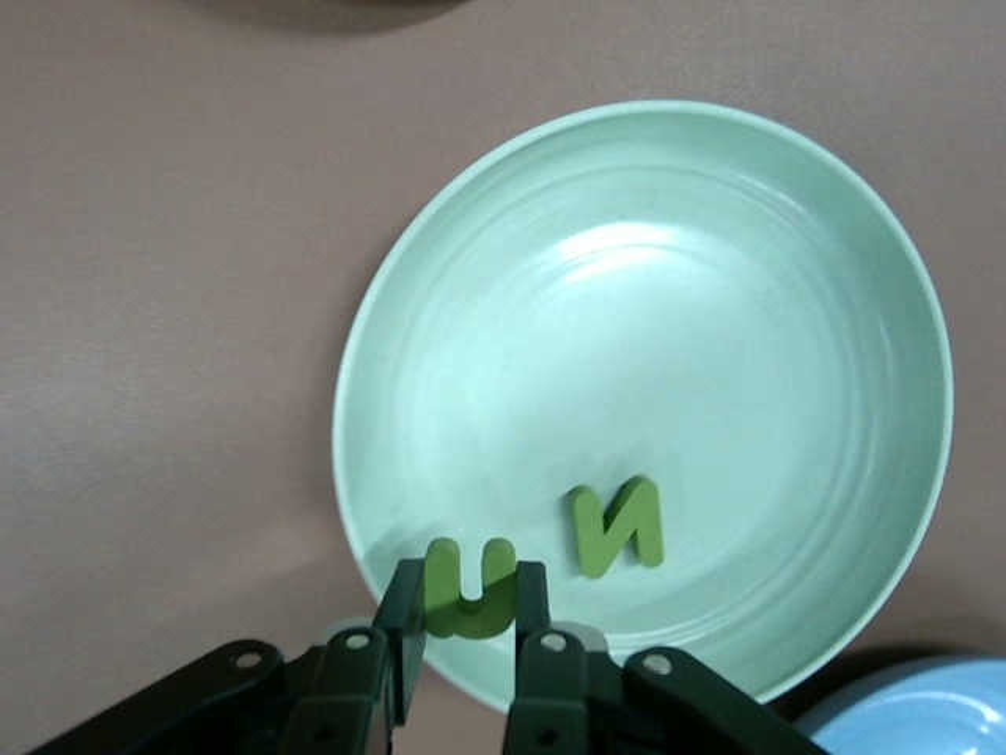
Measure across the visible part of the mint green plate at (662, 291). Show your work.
True span: about 19.1 cm
Edges: (365, 300), (945, 458)
Span in pixels = sqrt((945 - 365)^2 + (458 - 300)^2) = 601 px
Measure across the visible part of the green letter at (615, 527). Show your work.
True span: about 2.9 cm
Edges: (575, 534), (659, 520)
Span in pixels = sqrt((659 - 575)^2 + (534 - 520)^2) = 85 px
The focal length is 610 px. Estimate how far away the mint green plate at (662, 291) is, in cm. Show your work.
Depth = focal length * true span / span in pixels = 610 * 19.1 / 601 = 19.4 cm
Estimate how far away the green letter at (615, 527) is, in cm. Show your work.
Depth = focal length * true span / span in pixels = 610 * 2.9 / 85 = 20.8 cm
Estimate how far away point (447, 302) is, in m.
0.189
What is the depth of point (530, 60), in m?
0.191
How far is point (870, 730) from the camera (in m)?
0.226
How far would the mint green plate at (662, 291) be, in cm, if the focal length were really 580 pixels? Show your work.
Depth = focal length * true span / span in pixels = 580 * 19.1 / 601 = 18.4 cm
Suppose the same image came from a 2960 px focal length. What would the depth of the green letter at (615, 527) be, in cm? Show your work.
Depth = focal length * true span / span in pixels = 2960 * 2.9 / 85 = 101.0 cm
